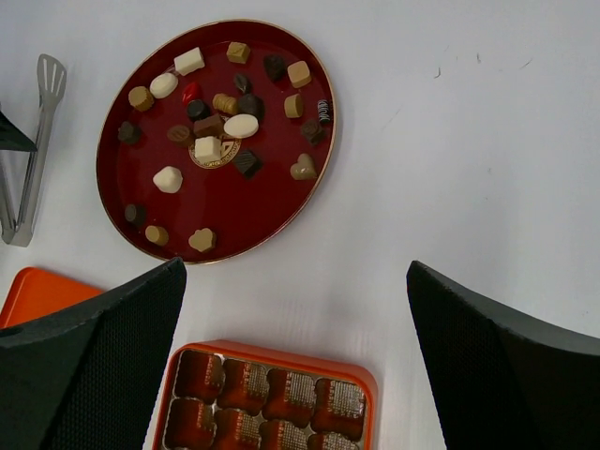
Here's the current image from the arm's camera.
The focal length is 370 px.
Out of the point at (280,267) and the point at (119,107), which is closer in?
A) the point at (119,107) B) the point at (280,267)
B
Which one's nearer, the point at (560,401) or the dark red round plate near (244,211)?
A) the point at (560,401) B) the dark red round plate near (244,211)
A
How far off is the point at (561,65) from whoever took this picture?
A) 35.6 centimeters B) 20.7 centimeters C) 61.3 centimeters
A
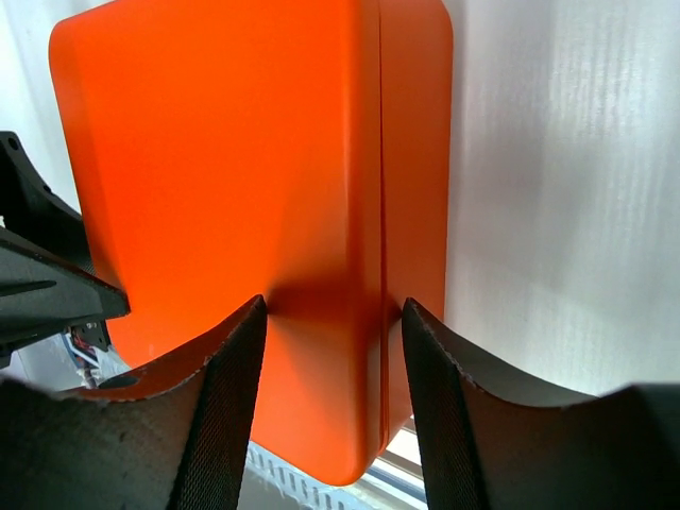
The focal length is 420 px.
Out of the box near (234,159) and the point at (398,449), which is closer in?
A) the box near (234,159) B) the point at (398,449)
A
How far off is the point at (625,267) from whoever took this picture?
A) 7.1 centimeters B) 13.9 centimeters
B
